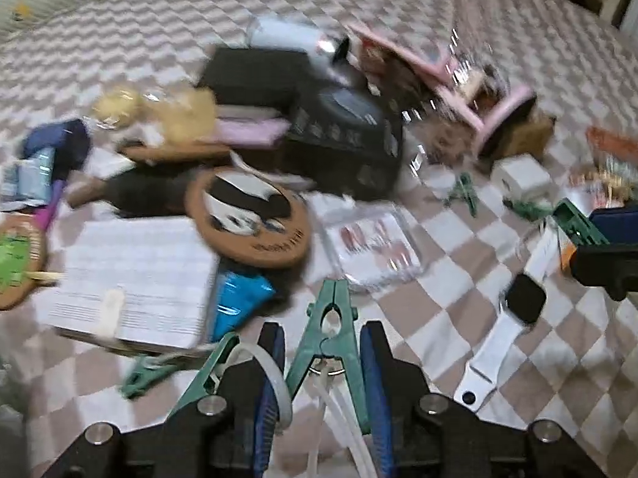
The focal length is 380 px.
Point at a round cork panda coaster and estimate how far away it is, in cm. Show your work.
Pixel: (250, 211)
Edge pixels: (188, 190), (308, 248)
Apparent size = √((308 − 188)² + (248 − 190)²) = 133 px
Real size ≈ 9.7 cm
Depth = focal length × real size / apparent size = 380 × 9.7 / 133 = 27.7 cm
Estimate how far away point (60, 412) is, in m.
0.204
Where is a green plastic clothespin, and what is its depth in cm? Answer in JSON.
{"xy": [330, 330], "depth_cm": 12.4}
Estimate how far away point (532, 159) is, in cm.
35.2
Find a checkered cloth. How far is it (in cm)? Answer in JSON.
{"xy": [598, 400], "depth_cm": 21.9}
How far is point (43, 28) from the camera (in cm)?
57.5
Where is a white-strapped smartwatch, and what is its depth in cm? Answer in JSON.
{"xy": [513, 315], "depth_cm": 26.0}
